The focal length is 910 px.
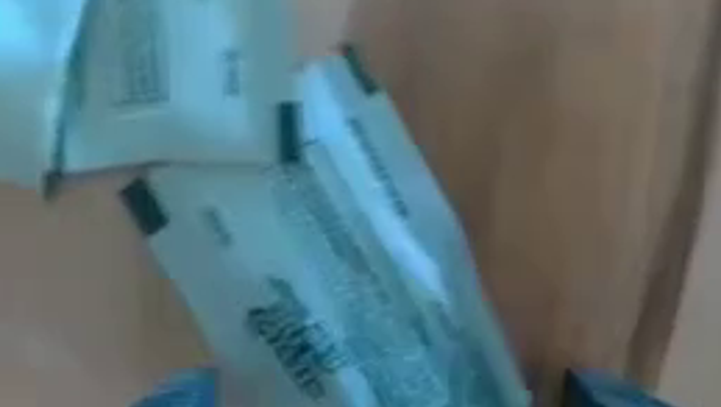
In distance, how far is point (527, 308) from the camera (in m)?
0.108

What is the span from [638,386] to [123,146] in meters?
0.068

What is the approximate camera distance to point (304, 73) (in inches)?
4.19

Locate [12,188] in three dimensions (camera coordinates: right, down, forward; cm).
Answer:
(-4.5, -0.2, 11.5)

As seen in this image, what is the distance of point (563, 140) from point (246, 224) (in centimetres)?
3.8

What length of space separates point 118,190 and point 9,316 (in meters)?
0.024

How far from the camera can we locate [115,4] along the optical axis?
108 mm

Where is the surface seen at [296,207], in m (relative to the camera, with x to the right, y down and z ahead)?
(-0.008, 0.001, 0.107)

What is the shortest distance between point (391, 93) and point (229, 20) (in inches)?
0.82

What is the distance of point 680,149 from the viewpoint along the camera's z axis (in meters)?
0.104

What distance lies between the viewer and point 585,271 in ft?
0.351

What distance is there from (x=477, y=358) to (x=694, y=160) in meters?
0.033

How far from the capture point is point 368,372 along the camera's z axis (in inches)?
4.25

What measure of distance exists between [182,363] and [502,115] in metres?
0.050

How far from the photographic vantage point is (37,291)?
0.116 metres

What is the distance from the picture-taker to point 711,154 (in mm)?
104

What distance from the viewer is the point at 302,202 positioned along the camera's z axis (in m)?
0.107

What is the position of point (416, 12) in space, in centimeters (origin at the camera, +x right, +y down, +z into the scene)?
(0.6, -2.2, 10.6)
